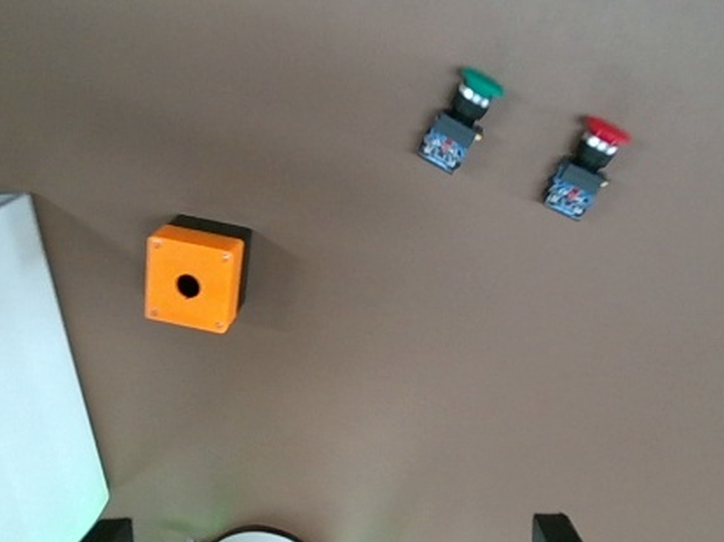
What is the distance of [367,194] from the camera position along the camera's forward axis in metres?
0.593

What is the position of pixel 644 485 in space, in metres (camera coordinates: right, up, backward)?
(0.286, -0.218, -0.670)

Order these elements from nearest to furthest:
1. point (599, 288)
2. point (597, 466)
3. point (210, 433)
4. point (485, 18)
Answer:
1. point (485, 18)
2. point (599, 288)
3. point (597, 466)
4. point (210, 433)

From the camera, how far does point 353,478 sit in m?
0.711

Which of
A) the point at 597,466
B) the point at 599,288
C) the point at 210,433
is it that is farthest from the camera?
the point at 210,433

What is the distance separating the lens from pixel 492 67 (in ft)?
1.773

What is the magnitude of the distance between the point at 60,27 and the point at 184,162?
0.148 meters

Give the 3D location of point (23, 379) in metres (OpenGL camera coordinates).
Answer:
(-0.302, -0.097, -0.606)

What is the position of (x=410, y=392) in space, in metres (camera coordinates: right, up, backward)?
(0.048, -0.120, -0.662)

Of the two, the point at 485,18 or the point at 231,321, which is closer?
the point at 485,18

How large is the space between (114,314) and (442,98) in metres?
0.379

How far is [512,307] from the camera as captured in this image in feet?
2.019

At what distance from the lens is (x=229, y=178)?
60.4 centimetres

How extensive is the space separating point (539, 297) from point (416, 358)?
5.14 inches

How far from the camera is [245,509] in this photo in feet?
2.447

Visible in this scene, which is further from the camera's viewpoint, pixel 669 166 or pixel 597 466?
pixel 597 466

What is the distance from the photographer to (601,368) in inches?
24.72

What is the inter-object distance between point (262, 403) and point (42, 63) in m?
0.373

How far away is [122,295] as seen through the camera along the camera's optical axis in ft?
2.168

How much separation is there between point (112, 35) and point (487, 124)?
0.321 meters

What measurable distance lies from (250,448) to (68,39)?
42.8 centimetres

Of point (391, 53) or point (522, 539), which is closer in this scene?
point (391, 53)

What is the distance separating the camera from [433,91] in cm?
55.4
